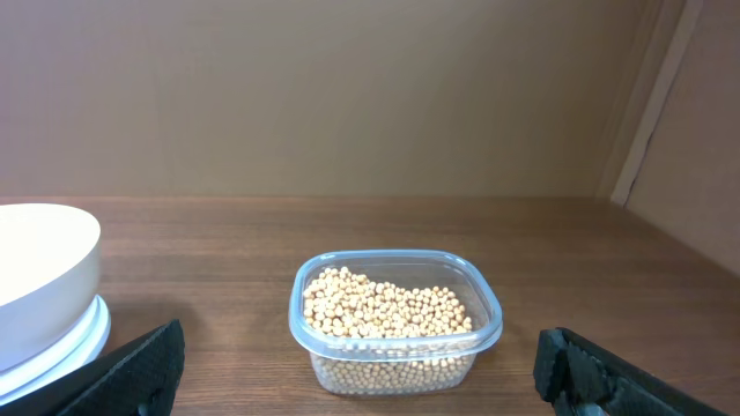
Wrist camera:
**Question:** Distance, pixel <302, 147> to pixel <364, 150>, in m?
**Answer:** 0.100 m

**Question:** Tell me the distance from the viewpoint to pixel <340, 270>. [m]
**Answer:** 0.338 m

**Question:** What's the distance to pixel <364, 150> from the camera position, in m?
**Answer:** 0.611 m

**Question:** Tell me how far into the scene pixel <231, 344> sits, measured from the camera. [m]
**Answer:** 0.335 m

